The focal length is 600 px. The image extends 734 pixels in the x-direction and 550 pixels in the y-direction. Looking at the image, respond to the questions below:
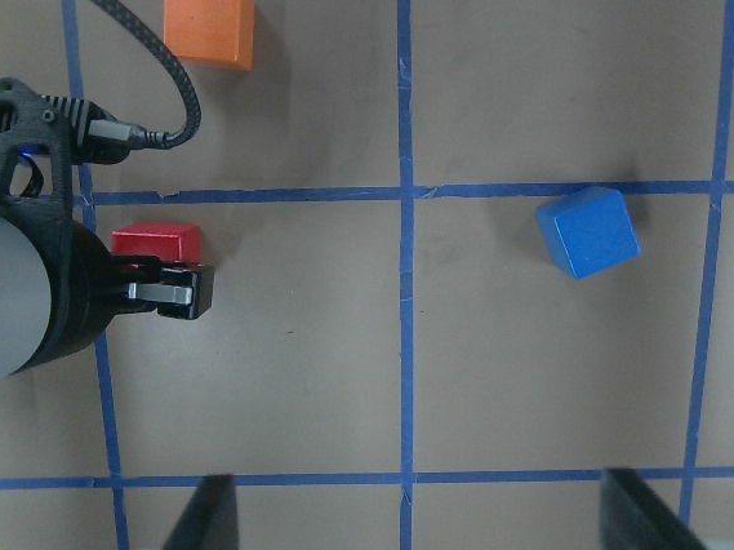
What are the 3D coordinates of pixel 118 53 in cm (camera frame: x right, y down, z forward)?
(-18.0, -16.0, 43.4)

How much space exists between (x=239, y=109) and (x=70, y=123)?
171 millimetres

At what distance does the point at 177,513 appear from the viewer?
50.9 centimetres

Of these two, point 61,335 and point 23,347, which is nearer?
point 23,347

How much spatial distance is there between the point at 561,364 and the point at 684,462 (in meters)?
0.14

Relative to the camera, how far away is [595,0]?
42.3 cm

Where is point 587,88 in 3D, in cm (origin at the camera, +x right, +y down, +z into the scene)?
(16.1, -13.6, 43.5)

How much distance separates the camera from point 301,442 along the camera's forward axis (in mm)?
495

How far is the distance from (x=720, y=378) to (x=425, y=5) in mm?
372

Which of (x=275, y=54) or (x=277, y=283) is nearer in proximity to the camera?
(x=275, y=54)

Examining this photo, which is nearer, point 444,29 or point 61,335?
point 61,335

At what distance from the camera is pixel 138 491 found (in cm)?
50.5

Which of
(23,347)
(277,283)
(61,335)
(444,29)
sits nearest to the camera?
(23,347)

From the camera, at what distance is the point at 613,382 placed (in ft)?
1.58

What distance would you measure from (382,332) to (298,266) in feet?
0.28

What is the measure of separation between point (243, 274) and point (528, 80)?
25.8 cm

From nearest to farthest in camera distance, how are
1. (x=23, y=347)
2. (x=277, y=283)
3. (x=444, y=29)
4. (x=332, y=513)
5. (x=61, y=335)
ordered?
(x=23, y=347) → (x=61, y=335) → (x=444, y=29) → (x=277, y=283) → (x=332, y=513)

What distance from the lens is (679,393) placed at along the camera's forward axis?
0.48 meters

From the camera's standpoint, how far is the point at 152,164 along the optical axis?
1.477 ft

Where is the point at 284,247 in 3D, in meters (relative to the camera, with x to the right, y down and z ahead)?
(-0.063, -0.021, 0.462)

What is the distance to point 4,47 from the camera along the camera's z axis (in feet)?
1.42

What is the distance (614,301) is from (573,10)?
0.717 ft

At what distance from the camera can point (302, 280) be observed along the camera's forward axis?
0.47m
